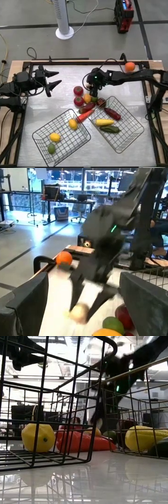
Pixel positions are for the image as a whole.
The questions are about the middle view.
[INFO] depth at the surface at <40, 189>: 448.2 centimeters
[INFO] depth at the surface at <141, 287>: 8.2 centimeters
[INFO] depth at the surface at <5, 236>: 348.2 centimeters
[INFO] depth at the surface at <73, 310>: 33.4 centimeters
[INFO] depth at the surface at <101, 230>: 28.3 centimeters
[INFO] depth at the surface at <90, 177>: 420.1 centimeters
